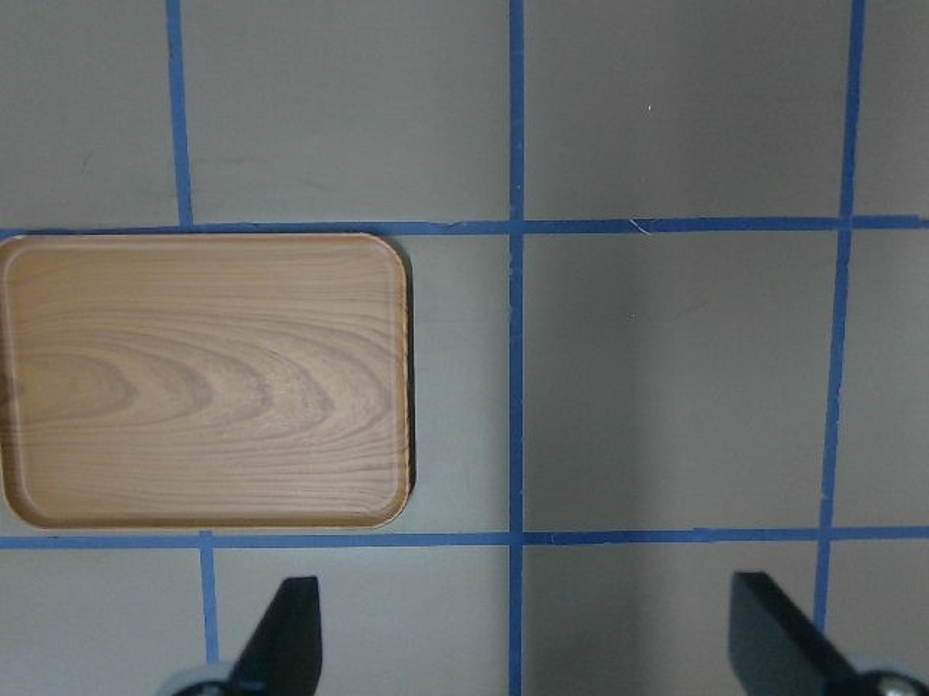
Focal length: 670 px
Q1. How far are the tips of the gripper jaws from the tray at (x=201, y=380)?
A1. About 0.410 meters.

